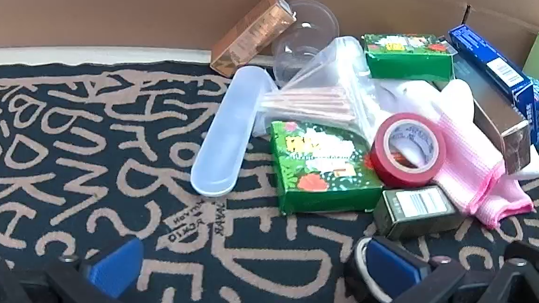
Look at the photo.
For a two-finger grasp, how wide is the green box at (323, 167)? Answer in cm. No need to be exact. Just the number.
6

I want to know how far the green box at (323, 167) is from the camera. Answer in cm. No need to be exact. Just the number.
20

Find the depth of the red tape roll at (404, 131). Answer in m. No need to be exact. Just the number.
0.21

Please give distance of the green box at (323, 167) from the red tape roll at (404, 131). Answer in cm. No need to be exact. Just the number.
6

